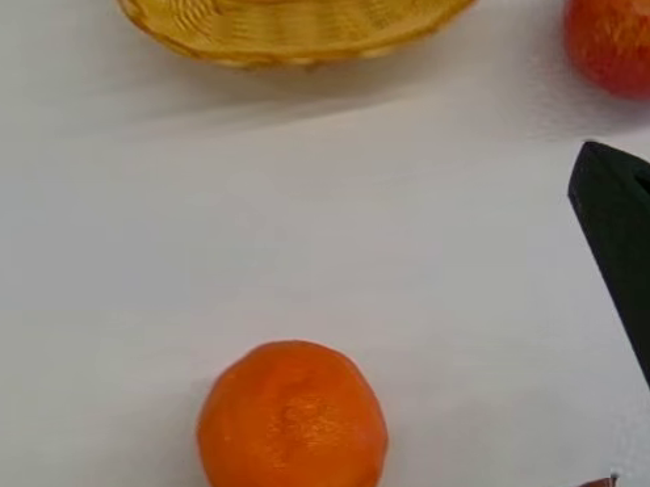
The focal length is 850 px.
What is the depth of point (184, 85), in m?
0.438
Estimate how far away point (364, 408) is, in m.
0.318
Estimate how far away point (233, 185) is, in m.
0.419
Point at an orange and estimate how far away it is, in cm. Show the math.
Position in the image: (292, 432)
Edge pixels: (208, 480), (375, 396)
Span in the image = sqrt((375 - 208)**2 + (480 - 396)**2) = 187 px
True span ~ 7.1 cm
Distance = focal length * true span / span in the image = 850 * 7.1 / 187 = 32.3 cm
